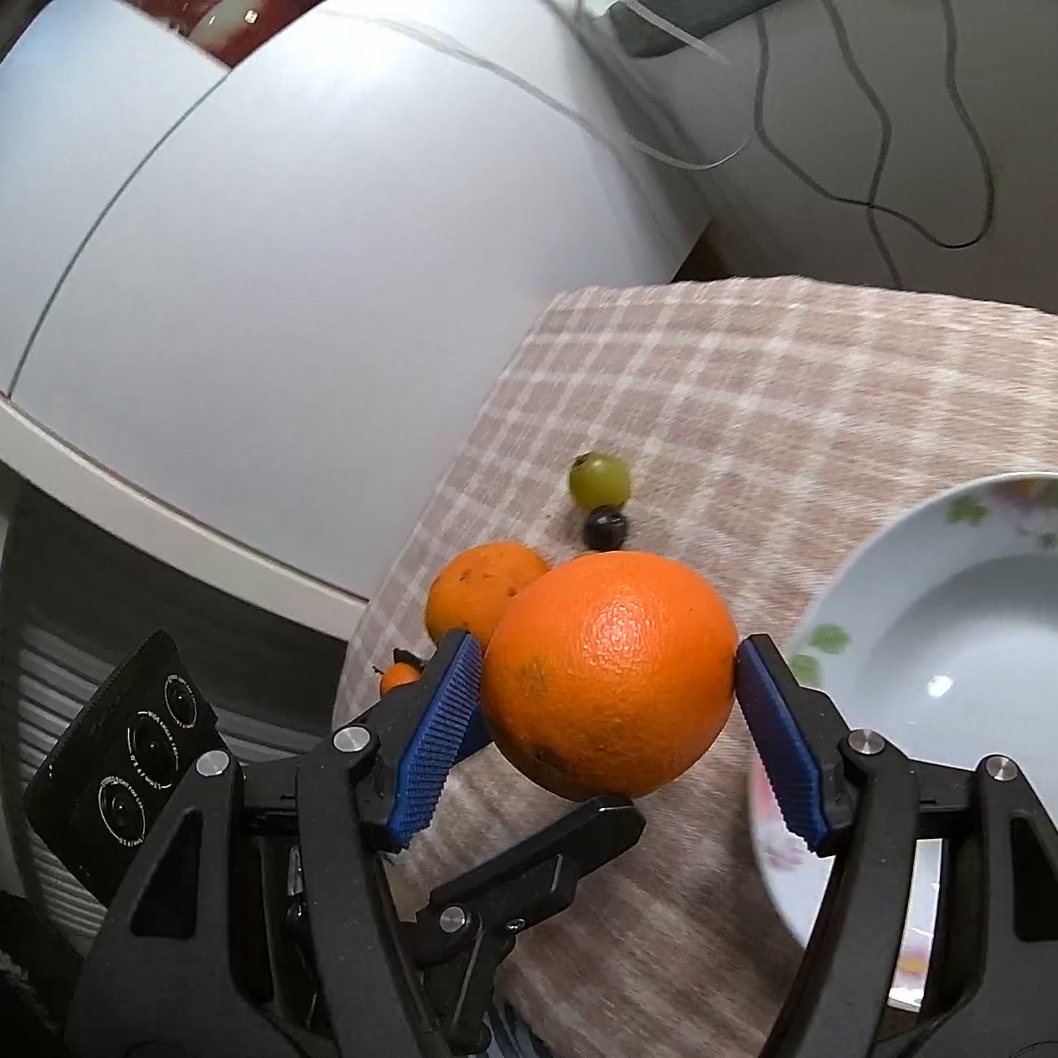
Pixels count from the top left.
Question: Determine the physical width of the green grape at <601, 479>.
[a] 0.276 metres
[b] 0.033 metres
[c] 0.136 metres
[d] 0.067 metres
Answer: [b] 0.033 metres

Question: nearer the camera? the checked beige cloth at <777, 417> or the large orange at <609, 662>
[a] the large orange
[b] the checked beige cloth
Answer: [a] the large orange

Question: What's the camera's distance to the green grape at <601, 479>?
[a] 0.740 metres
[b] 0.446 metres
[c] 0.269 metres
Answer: [c] 0.269 metres

